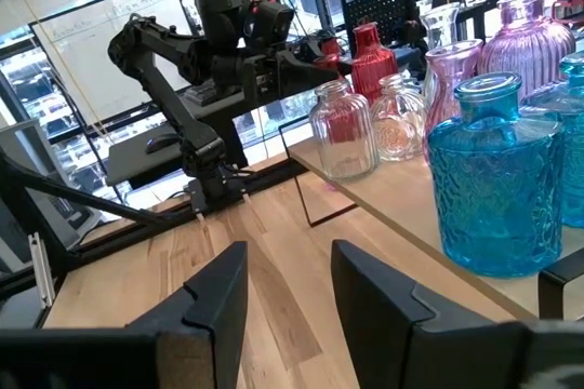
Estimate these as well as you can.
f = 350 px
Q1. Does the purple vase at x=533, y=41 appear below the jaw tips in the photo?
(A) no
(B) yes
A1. A

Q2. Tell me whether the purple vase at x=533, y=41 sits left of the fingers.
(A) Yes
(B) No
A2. B

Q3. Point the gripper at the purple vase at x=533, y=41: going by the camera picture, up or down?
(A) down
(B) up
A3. B

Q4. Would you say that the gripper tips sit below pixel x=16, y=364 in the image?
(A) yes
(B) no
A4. B

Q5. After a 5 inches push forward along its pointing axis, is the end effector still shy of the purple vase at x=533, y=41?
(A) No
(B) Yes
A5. B

